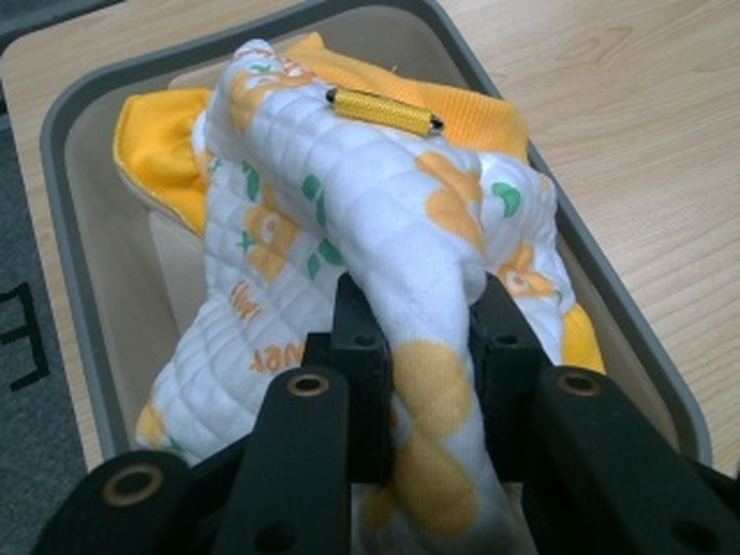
How long would a straight line from the small yellow cylinder seen at <382, 109> to the spot at <165, 292> be? Answer in mm. Answer in JSON.
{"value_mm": 208}
Tell me the distance from the viewpoint to the quilted cloth seen at <371, 218>. Answer in mm. Answer in JSON.
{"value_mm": 92}
